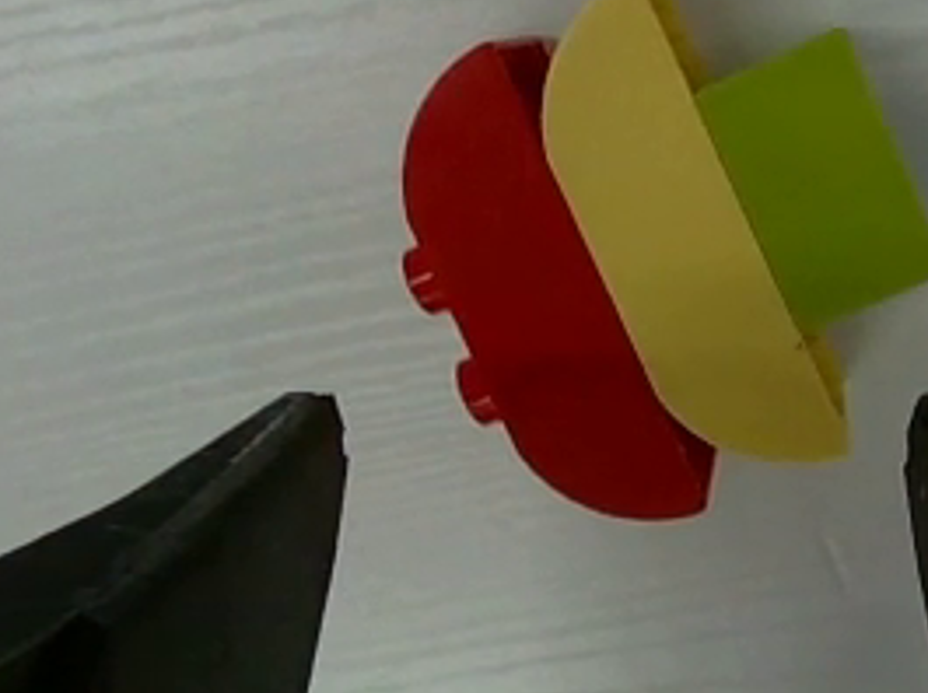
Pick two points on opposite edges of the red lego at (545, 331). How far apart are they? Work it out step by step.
Real size ~ 5.8 cm
Opposite edges: (441, 76), (622, 517)
Apparent size = sqrt((622 - 441)**2 + (517 - 76)**2) = 477 px
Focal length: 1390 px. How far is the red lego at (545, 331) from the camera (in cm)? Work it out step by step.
Depth = focal length * real size / apparent size = 1390 * 5.8 / 477 = 16.9 cm
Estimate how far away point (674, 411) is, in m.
0.167
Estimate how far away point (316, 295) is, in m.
0.202
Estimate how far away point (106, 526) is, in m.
0.104
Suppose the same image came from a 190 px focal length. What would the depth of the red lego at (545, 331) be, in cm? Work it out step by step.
Depth = focal length * real size / apparent size = 190 * 5.8 / 477 = 2.3 cm
